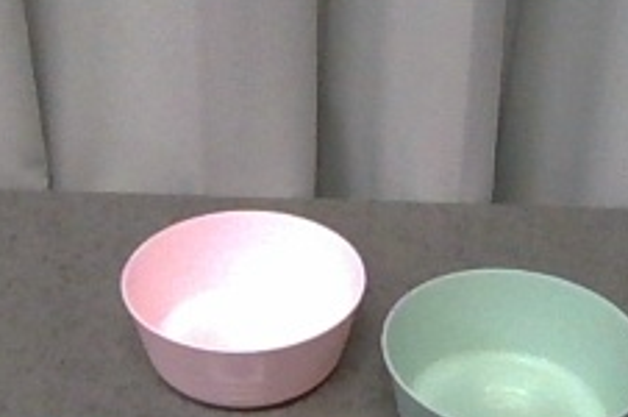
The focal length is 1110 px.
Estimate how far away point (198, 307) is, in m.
0.593
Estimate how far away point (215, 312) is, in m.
0.593
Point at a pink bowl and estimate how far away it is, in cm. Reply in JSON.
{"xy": [237, 296], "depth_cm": 60.1}
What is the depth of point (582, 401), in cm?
52.4
